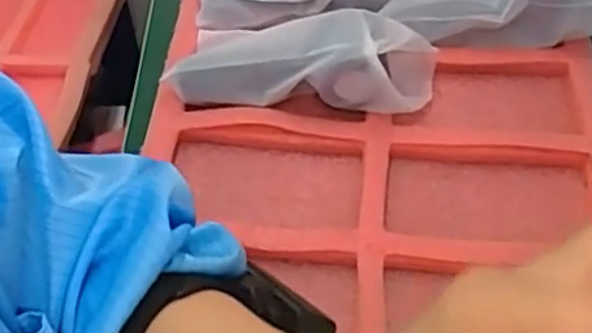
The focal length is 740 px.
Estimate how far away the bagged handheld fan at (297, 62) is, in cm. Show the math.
Edge pixels: (168, 69), (434, 77)
Real size: about 20.2 cm
Apparent size = sqrt((434 - 168)^2 + (77 - 69)^2) = 266 px
Distance = focal length * real size / apparent size = 740 * 20.2 / 266 = 56.2 cm
